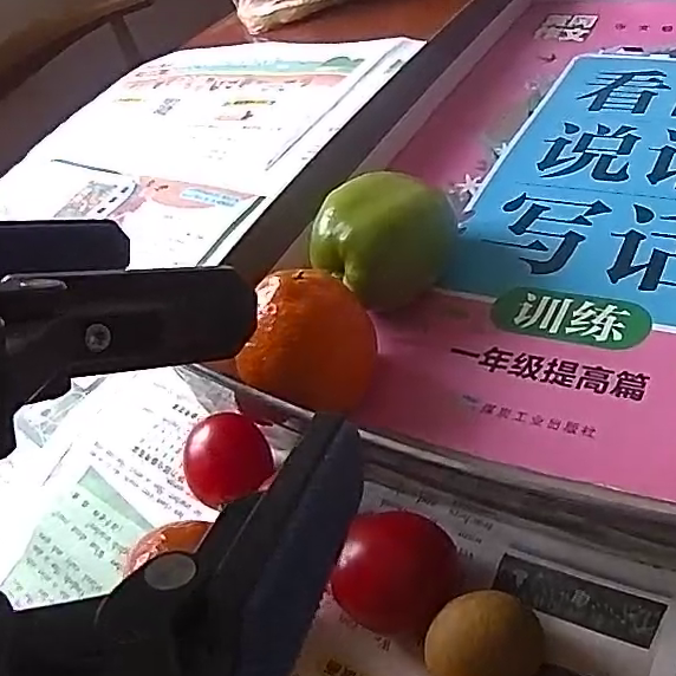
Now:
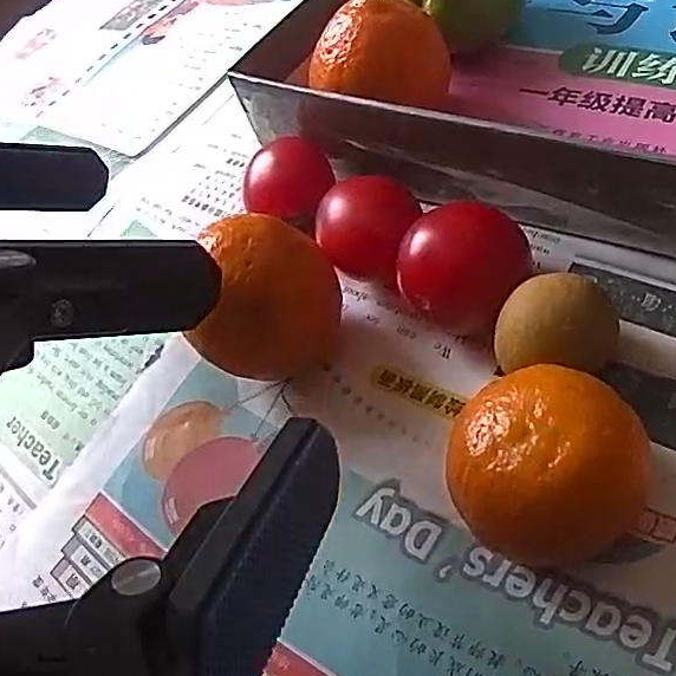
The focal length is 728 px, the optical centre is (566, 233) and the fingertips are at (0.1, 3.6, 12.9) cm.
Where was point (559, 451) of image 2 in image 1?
out of view
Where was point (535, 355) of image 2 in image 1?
out of view
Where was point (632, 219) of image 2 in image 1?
[557, 526]
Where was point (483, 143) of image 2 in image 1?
[409, 457]
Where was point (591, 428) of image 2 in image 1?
out of view
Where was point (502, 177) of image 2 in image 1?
[430, 477]
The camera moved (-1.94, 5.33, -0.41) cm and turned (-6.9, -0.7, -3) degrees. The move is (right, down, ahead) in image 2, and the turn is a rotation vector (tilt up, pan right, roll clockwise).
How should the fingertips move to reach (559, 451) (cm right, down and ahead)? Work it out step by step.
Same point in image 1: out of view, so can't triangulate
Depth ≈ 12.1 cm
Right of the camera = (x − centre x) × depth / focal length = (559 − 566) × 12.1 / 728 = -0.1 cm
Down from the camera = (y − centre y) × depth / focal length = (451 − 233) × 12.1 / 728 = 3.6 cm
Offset = (right, down, depth) − fingertips = (-0.1, 3.6, 12.1) − (0.1, 3.6, 12.9) = (-0.2, 0.0, -0.8) cm
Is that point where the fingertips would close? yes
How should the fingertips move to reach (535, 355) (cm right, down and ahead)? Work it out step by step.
Same point in image 1: out of view, so can't triangulate
Depth ≈ 15.2 cm
Right of the camera = (x − centre x) × depth / focal length = (535 − 566) × 15.2 / 728 = -0.6 cm
Down from the camera = (y − centre y) × depth / focal length = (355 − 233) × 15.2 / 728 = 2.5 cm
Offset = (right, down, depth) − fingertips = (-0.6, 2.5, 15.2) − (0.1, 3.6, 12.9) = (-0.7, -1.1, 2.3) cm
Is that point where the fingertips would close? no
